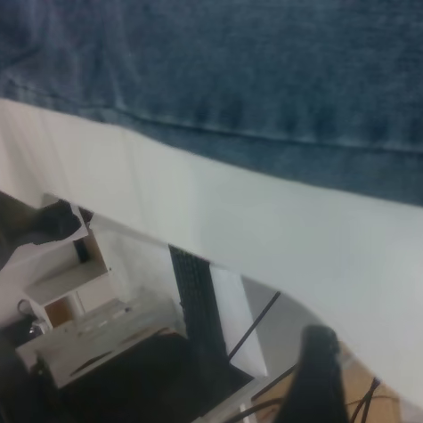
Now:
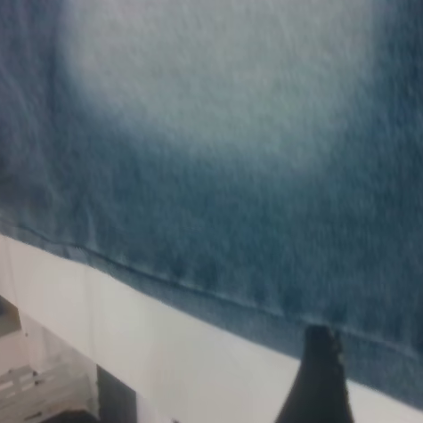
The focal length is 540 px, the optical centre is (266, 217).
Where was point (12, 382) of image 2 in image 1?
[103, 313]
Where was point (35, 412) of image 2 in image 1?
[128, 337]
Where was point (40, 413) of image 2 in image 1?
[133, 337]
